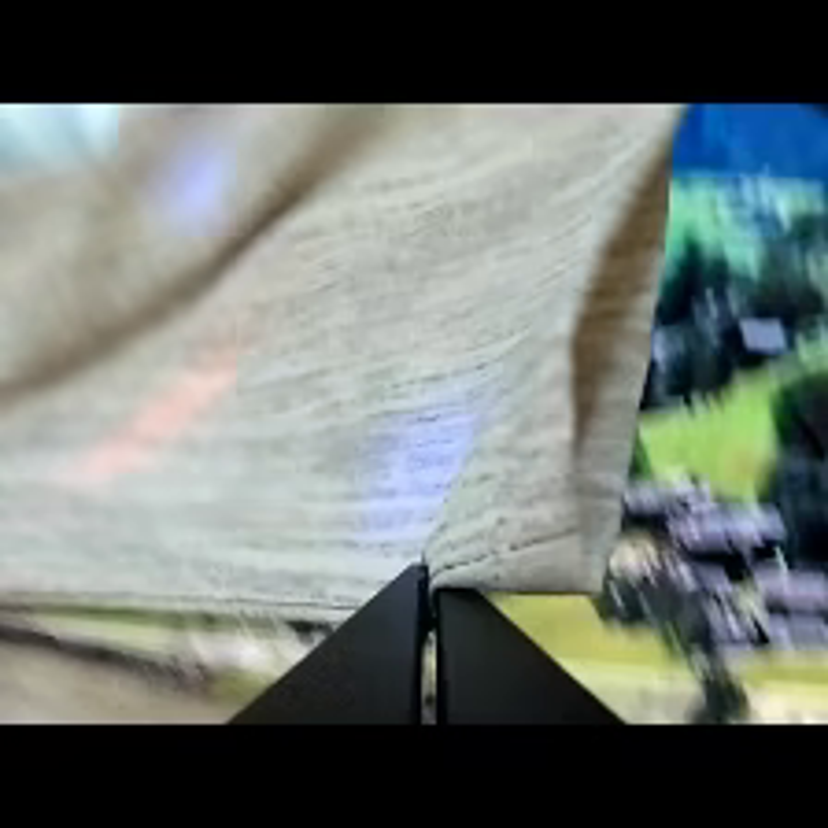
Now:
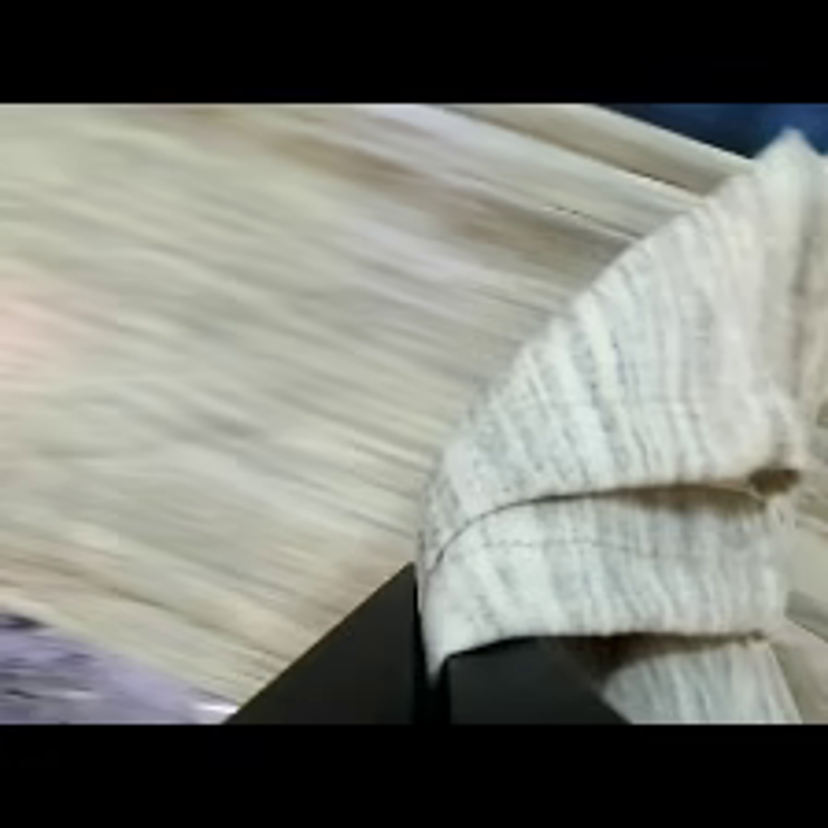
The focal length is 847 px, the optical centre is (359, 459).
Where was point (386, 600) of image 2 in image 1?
on the gripper
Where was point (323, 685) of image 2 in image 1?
on the gripper
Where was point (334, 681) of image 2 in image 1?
on the gripper
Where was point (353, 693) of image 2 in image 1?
on the gripper
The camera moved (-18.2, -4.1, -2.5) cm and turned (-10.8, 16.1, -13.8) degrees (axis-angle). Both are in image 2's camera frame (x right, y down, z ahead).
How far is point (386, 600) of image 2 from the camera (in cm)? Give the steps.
In image 1: it moves with the camera, so can't triangulate
Estimated depth ≈ 14.5 cm
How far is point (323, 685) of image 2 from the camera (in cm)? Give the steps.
In image 1: it moves with the camera, so can't triangulate
Estimated depth ≈ 11.2 cm
